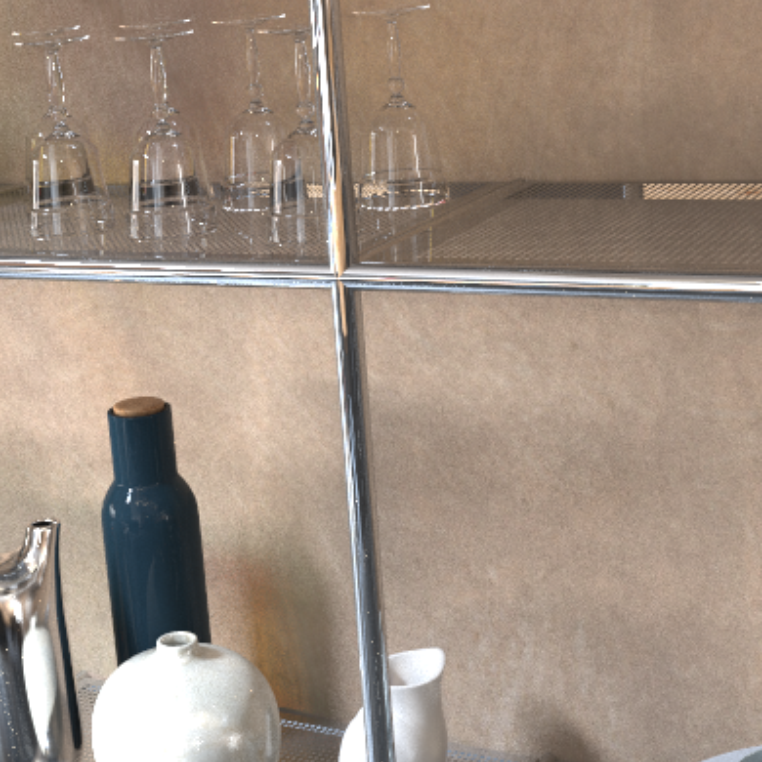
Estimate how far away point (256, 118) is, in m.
1.536
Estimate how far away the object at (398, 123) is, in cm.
151.4
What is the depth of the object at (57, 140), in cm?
170.8
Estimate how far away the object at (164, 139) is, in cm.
164.6
